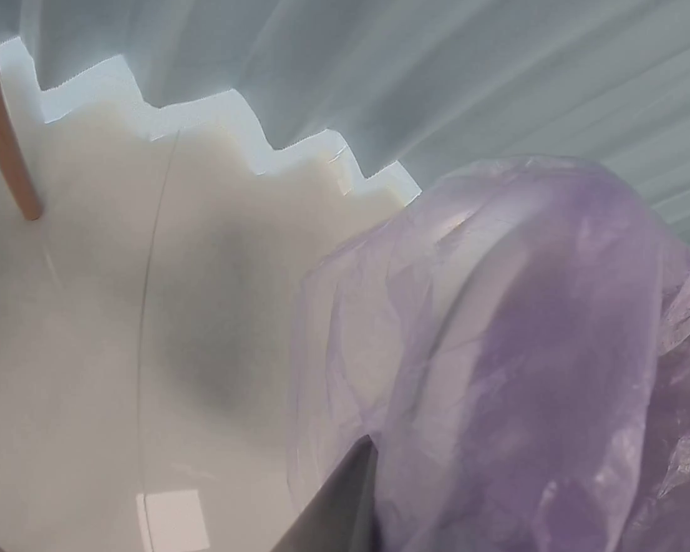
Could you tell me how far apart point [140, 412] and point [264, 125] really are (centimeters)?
Looks like 48.0 cm.
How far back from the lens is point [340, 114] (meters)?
Looks like 0.586 m.
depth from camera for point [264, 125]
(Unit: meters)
The depth is 0.544 m.
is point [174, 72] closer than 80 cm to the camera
Yes.
